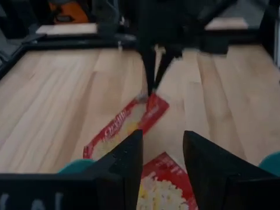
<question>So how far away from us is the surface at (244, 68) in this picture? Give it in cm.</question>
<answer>46.3</answer>
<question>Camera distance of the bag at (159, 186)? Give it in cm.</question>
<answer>19.5</answer>
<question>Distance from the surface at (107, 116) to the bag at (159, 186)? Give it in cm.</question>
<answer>22.5</answer>
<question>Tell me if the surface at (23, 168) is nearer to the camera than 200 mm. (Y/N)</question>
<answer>N</answer>
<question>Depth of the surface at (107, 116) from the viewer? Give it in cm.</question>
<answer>39.3</answer>
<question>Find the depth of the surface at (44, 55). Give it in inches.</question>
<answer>23.2</answer>
